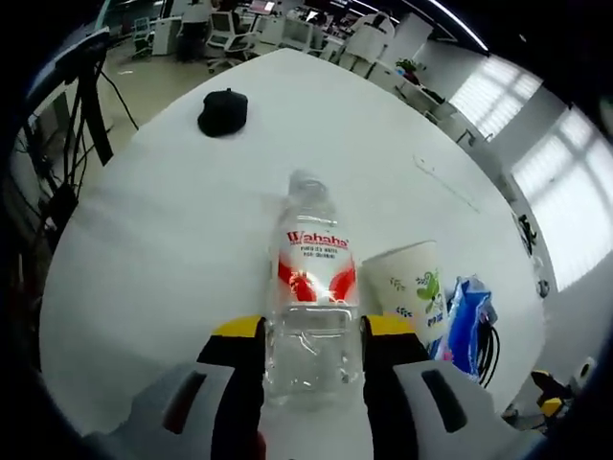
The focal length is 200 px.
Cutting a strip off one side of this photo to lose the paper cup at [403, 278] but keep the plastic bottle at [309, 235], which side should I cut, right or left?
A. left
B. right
B
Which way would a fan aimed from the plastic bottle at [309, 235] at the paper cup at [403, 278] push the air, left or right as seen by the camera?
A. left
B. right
B
